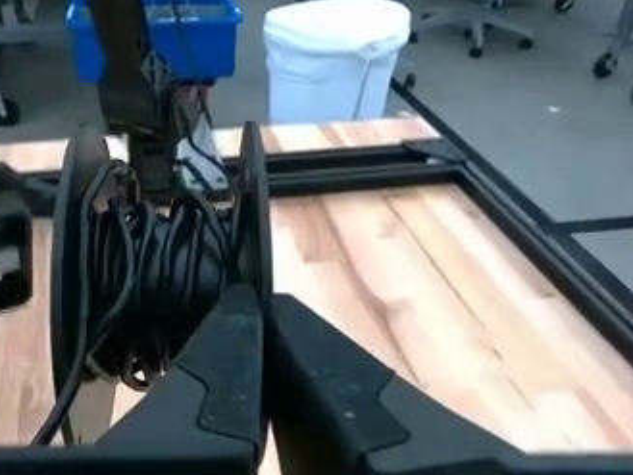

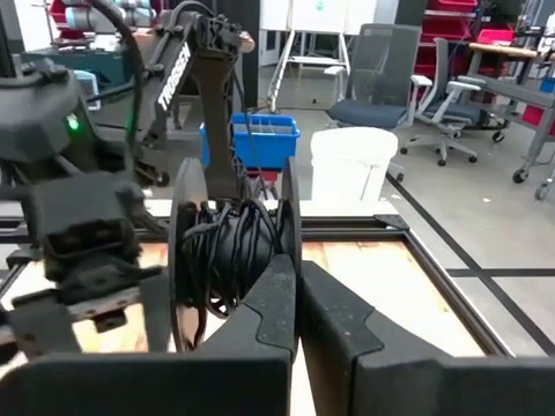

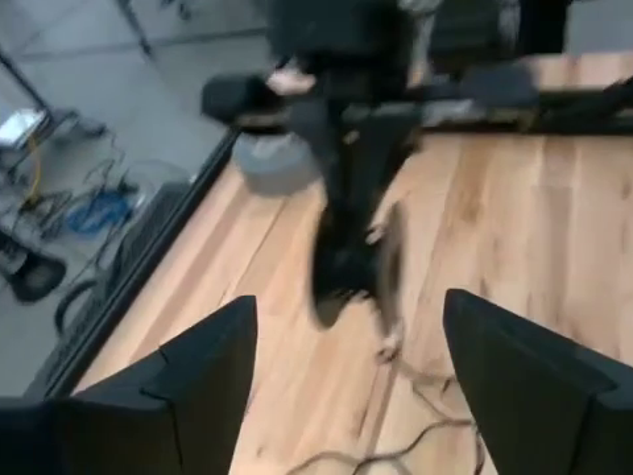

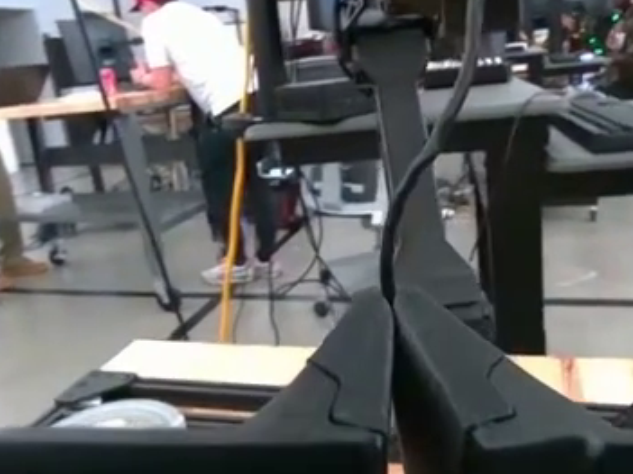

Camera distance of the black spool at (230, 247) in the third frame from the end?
Seen from the camera, the black spool at (230, 247) in the third frame from the end lies at a depth of 12.5 centimeters.
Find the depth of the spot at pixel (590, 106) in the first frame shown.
The scene depth at the spot at pixel (590, 106) in the first frame shown is 297.4 centimeters.
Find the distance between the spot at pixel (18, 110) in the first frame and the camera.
The spot at pixel (18, 110) in the first frame has a depth from the camera of 235.9 centimeters.
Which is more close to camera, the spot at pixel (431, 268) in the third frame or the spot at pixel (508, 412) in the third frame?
For the spot at pixel (431, 268) in the third frame versus the spot at pixel (508, 412) in the third frame, closer to the camera is the spot at pixel (508, 412) in the third frame.
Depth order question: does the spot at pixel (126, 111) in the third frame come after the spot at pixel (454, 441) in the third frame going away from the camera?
Yes
